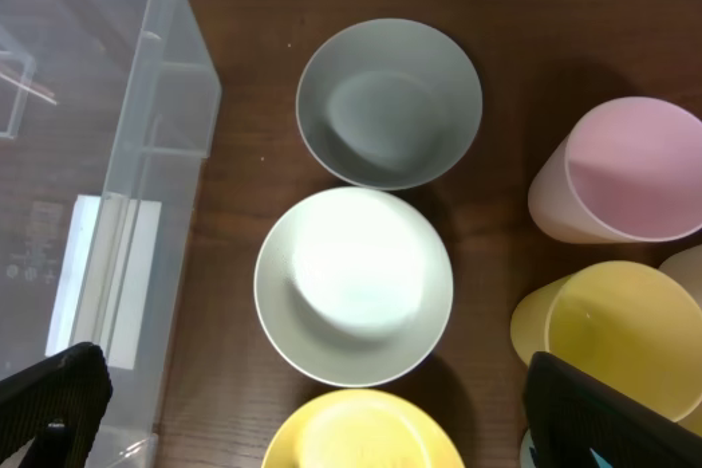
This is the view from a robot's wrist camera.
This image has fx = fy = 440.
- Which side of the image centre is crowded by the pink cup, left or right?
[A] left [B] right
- B
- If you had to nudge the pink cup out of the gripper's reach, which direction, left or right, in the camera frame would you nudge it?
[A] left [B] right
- B
